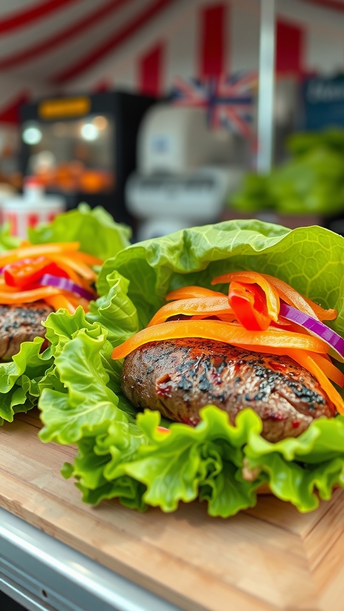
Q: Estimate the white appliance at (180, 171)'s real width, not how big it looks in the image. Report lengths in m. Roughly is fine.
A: 0.4 metres.
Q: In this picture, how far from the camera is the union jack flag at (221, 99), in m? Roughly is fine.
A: 3.5 metres.
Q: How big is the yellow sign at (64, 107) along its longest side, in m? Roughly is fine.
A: 0.2 metres.
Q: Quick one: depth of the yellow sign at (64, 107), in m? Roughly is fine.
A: 3.4 metres.
